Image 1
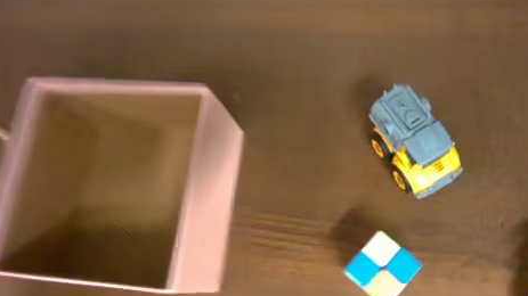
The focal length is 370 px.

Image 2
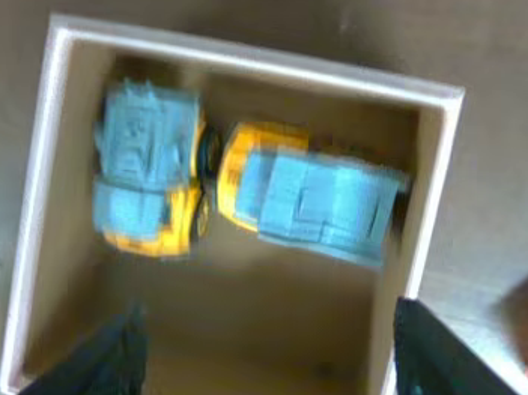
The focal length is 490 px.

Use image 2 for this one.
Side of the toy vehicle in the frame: left.
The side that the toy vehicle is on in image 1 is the right.
